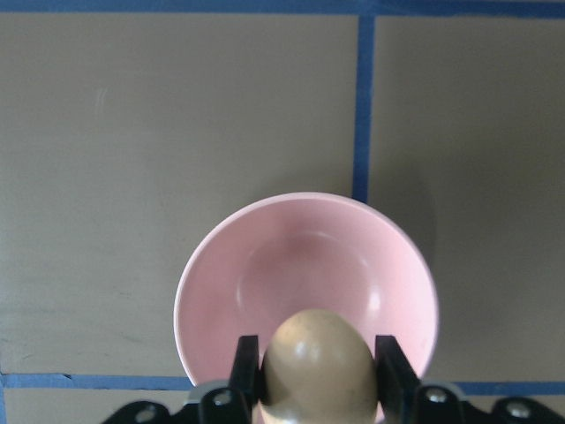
depth reading for pixel (100, 102) ... 0.232 m
pixel (469, 43) depth from viewpoint ... 0.225 m
pixel (116, 381) z-depth ... 0.259 m
pixel (178, 368) depth (from camera) ... 0.257 m
depth reading for pixel (92, 189) ... 0.240 m
